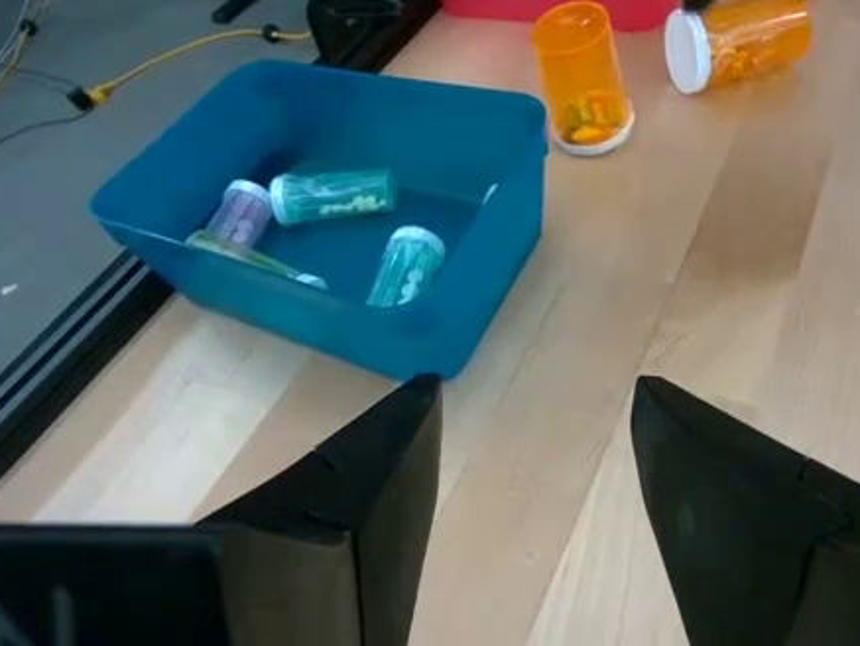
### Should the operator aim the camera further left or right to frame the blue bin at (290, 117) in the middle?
left

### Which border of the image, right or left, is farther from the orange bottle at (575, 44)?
left

